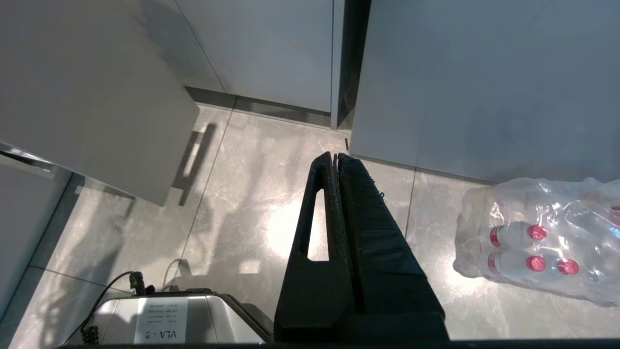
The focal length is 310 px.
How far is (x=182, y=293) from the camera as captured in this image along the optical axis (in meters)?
0.647

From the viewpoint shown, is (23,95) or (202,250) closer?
(23,95)

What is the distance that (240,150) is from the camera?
3.161 ft

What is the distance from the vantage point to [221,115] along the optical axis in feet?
3.270

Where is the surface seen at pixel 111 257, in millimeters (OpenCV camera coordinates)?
(-577, 236, 905)

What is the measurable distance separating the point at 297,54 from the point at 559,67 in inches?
18.69

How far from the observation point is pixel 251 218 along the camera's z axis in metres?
0.909

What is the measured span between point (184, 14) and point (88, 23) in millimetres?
178

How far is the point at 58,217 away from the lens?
3.070 feet

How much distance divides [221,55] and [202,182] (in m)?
0.382

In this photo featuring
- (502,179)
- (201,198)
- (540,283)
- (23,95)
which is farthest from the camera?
(201,198)

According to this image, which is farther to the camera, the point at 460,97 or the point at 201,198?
the point at 201,198

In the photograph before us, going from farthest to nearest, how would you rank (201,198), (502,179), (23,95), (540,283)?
(201,198)
(502,179)
(540,283)
(23,95)

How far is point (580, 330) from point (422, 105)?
2.312ft

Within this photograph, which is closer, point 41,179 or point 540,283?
point 540,283

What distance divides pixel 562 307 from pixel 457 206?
349 millimetres

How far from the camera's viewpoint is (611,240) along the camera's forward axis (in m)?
0.639

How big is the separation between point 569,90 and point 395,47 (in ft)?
0.927

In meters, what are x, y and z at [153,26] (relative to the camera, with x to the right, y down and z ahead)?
(-0.358, -0.348, 0.710)

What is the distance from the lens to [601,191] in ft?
2.218

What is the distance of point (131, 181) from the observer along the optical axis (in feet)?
2.377

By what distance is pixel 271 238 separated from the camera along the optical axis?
0.890 meters

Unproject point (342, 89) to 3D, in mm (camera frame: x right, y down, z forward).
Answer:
(87, -223, 789)
